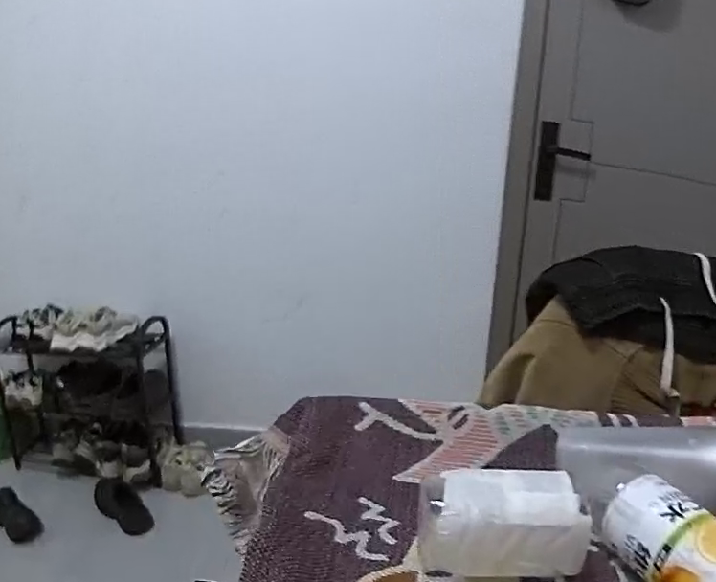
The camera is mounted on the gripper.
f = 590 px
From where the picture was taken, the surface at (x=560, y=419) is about 0.49 meters away.
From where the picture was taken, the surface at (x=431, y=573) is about 0.34 meters away.
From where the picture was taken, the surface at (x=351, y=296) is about 1.80 meters away.
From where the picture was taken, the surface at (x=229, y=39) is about 1.66 meters away.
